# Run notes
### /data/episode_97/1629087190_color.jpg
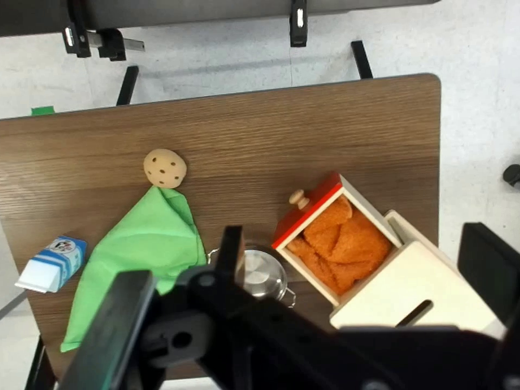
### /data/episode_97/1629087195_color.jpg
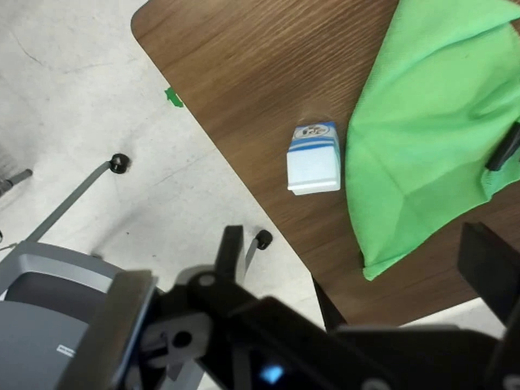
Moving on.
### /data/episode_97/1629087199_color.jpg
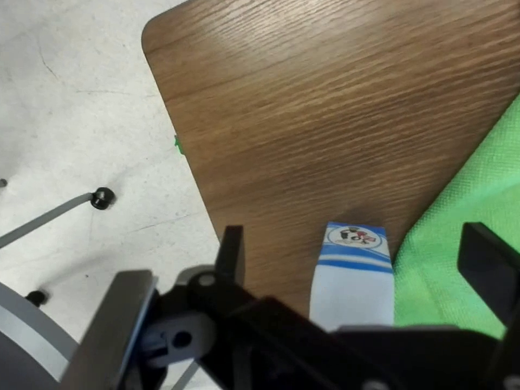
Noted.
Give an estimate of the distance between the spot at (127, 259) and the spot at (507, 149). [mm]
About 1065 millimetres.

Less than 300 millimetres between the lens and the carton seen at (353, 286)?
Yes.

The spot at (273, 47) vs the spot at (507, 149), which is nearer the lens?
The spot at (507, 149).

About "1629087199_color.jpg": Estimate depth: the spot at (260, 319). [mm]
About 89 millimetres.

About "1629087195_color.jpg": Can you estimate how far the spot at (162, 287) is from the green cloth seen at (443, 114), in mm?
About 1258 millimetres.

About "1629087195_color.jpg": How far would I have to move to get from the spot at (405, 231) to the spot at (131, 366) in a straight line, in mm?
About 333 millimetres.

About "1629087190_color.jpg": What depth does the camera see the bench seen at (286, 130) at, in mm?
About 517 millimetres.

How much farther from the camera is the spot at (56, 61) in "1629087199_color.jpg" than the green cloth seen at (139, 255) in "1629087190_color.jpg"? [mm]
474 millimetres.

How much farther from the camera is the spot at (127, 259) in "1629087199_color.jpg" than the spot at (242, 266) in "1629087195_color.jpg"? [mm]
987 millimetres.

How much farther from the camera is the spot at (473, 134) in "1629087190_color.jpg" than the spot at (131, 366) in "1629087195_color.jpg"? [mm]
1066 millimetres.

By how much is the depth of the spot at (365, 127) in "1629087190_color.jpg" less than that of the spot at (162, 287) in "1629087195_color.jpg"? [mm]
919 millimetres.

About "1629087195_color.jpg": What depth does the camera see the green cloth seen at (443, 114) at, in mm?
About 345 millimetres.

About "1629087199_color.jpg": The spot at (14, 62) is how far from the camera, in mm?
About 1091 millimetres.

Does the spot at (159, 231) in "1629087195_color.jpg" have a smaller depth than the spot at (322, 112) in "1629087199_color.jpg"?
No.

